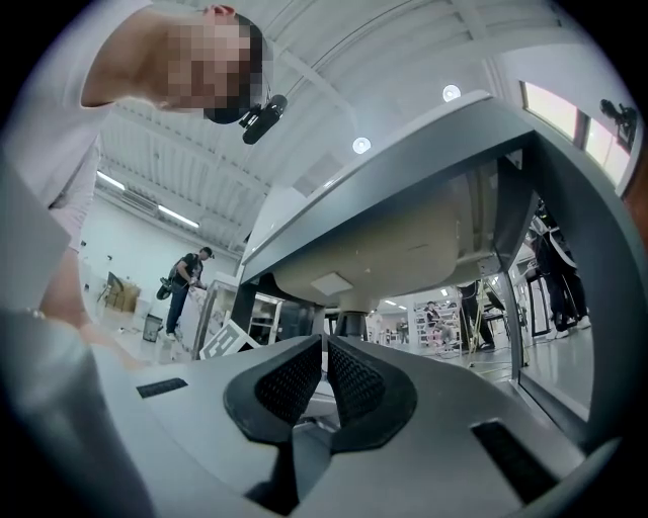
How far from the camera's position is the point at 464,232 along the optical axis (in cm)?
23.8

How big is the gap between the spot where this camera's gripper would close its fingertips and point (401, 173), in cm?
15.5

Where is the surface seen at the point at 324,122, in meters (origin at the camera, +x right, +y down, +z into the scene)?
(-0.011, -1.743, 1.566)

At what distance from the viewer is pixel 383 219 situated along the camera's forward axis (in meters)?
0.19

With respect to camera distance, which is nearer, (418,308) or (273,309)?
(273,309)

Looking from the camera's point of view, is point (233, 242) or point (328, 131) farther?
point (233, 242)

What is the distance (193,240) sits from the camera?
3.56m

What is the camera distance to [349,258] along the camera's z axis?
9.47 inches

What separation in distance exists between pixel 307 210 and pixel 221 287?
83.6cm

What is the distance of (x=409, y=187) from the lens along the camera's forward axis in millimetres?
115

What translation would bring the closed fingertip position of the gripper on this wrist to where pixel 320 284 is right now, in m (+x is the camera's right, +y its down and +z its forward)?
(-0.003, -0.001, 0.204)

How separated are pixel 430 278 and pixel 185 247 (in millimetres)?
5333

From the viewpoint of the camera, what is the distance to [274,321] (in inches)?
38.32

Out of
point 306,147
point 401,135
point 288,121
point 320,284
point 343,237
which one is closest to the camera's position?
point 401,135

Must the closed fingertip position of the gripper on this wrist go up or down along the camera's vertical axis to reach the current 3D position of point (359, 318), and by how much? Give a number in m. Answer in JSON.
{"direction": "down", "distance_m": 0.072}

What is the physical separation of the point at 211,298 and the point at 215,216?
3350mm

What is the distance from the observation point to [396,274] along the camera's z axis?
0.24 m

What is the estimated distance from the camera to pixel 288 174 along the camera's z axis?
2.13m

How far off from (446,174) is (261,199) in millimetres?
3074

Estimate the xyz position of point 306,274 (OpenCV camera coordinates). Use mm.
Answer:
(-40, 32, 316)

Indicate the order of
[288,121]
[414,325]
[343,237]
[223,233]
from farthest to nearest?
[414,325], [223,233], [288,121], [343,237]

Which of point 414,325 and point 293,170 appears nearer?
point 293,170

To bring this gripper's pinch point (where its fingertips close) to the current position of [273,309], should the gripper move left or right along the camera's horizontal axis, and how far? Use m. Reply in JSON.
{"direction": "left", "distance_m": 0.351}

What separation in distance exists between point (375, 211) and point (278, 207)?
2.20 metres

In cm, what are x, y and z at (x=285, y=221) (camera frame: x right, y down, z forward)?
(-8.7, -8.3, 31.8)

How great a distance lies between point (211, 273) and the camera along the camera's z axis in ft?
12.49

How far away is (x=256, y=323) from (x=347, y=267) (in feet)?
3.75
